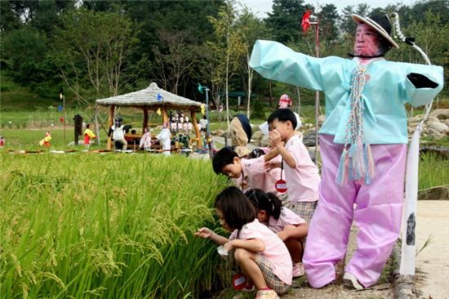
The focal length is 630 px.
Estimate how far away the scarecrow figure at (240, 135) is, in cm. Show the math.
Endpoints: (241, 113), (241, 157)
Physical size ≈ 37.9 cm
Size in pixels = 157 − 113 = 44 px
Distance = focal length × physical size / size in pixels = 630 × 37.9 / 44 = 542.7 cm
